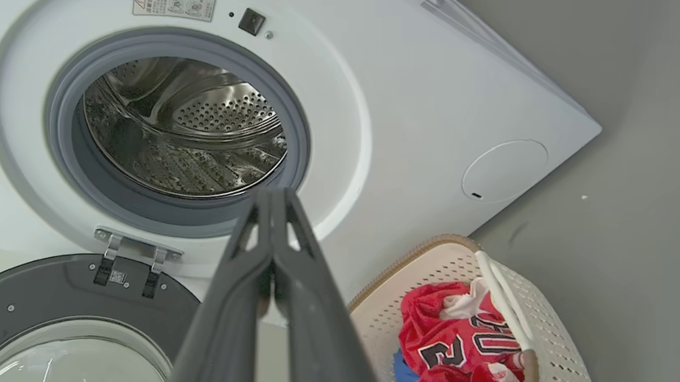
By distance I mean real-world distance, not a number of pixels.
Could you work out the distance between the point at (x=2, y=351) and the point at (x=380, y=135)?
Approx. 56.3 cm
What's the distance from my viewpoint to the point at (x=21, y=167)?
Approx. 48.5 cm
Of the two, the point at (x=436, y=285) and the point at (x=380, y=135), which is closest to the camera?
The point at (x=380, y=135)
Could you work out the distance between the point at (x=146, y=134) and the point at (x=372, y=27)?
Approx. 65.0 cm
